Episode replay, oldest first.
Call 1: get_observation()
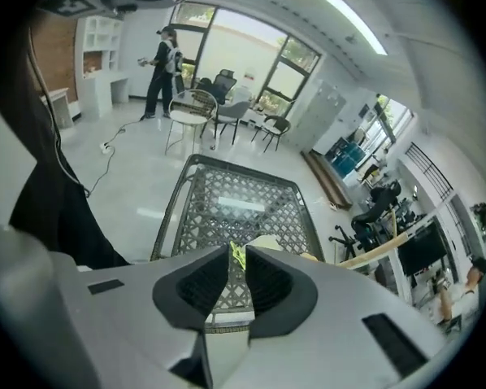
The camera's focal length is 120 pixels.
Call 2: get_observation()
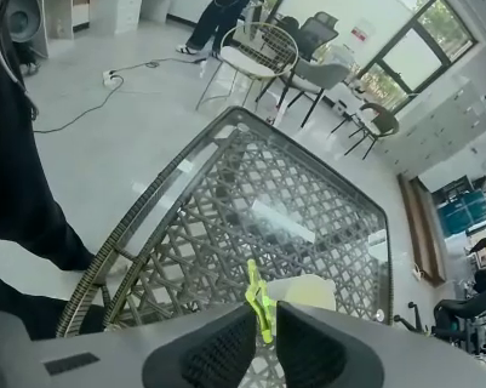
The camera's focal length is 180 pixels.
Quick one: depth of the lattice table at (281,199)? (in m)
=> 0.41
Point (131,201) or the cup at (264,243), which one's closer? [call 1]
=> cup at (264,243)
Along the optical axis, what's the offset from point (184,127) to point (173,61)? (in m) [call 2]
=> 0.46
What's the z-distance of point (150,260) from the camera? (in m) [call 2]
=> 0.26
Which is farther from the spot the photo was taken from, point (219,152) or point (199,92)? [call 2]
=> point (199,92)
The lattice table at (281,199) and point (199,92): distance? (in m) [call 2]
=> 1.60
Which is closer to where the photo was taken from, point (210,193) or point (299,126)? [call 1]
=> point (210,193)
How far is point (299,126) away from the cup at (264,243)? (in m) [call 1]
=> 3.11
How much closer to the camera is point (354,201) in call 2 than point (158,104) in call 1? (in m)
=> 1.60
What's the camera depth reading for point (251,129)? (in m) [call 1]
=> 2.81
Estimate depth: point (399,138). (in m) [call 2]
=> 2.11
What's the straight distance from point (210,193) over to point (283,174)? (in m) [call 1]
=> 1.80
